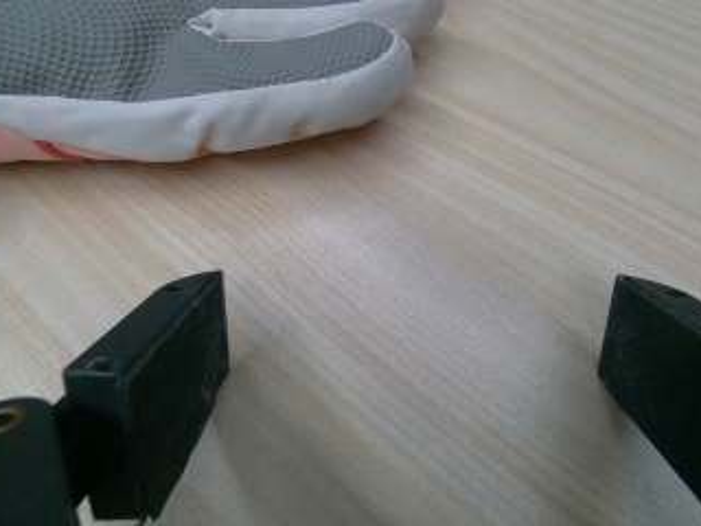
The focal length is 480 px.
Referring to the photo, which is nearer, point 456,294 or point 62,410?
point 62,410

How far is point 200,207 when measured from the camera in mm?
125

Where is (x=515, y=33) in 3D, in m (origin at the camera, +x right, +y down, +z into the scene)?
(0.055, -0.076, 0.155)

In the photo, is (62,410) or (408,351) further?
(408,351)

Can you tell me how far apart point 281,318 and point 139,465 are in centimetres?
5.1

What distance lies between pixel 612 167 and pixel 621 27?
0.063m

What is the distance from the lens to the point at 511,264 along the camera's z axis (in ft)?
0.374

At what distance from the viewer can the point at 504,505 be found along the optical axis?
3.50 inches

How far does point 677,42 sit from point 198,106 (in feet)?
0.498

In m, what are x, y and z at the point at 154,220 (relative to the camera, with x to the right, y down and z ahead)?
(-0.050, -0.011, 0.124)

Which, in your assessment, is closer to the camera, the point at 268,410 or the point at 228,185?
the point at 268,410

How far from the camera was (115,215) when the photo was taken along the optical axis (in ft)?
0.409

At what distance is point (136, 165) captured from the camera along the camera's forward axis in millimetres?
133

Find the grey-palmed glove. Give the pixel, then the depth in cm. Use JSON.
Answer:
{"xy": [156, 75], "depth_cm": 11.4}

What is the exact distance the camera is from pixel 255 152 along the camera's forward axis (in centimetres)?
13.4

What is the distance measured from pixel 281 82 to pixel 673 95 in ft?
0.386

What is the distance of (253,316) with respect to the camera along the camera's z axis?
11.0cm

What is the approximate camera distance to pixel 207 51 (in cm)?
11.4
